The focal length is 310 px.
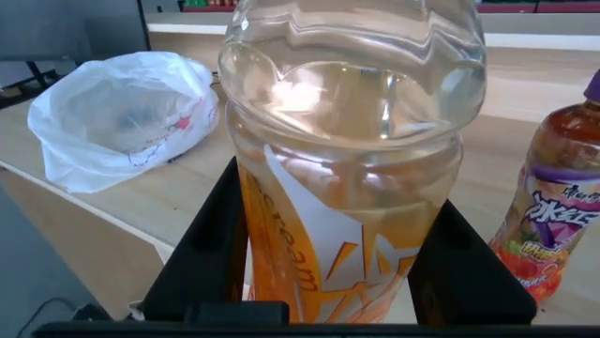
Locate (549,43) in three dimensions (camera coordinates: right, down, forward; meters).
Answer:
(0.337, -0.170, 0.408)

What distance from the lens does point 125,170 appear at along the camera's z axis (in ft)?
1.712

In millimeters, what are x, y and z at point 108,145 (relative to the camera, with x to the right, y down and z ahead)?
(-387, -50, 617)

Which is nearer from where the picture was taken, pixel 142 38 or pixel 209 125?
pixel 209 125

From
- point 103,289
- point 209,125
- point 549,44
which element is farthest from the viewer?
point 103,289

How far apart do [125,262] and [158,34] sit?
921 mm

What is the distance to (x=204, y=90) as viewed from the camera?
1.953ft

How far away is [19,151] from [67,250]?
1.816 ft

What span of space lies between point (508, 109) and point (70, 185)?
0.775 meters

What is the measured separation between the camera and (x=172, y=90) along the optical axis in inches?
26.31

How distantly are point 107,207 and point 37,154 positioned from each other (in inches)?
12.63

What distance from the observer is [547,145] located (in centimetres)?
21.3

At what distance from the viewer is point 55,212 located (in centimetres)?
100.5

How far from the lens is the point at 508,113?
556 millimetres

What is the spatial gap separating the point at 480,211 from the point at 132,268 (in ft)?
4.436

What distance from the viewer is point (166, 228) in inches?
17.04

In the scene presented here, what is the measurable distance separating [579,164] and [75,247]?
4.469ft

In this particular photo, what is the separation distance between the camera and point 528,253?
0.254 meters

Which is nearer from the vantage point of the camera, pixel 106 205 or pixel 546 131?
pixel 546 131

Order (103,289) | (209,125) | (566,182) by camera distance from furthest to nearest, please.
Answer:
1. (103,289)
2. (209,125)
3. (566,182)

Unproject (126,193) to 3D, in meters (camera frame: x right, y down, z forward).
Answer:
(-0.284, 0.040, 0.501)

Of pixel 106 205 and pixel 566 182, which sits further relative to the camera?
pixel 106 205

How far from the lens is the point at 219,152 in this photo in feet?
1.866
